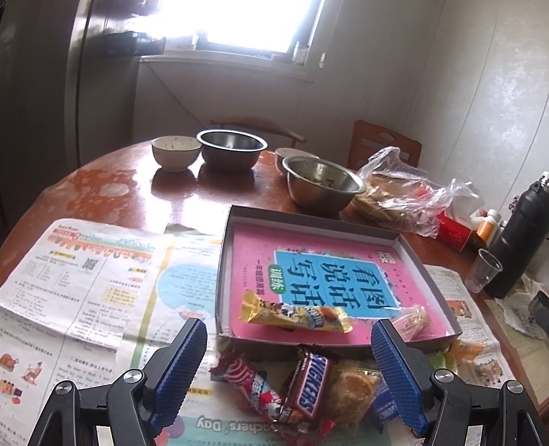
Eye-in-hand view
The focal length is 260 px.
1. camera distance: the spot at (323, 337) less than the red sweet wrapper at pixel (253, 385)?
No.
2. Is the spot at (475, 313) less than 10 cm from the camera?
No.
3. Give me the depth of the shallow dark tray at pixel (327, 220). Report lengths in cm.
The depth is 42.2 cm.
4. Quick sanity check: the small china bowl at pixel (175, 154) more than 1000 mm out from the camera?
No.
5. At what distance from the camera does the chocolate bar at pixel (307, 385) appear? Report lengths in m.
About 0.176 m from the camera.
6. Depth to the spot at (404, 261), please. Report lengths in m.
About 0.415 m.
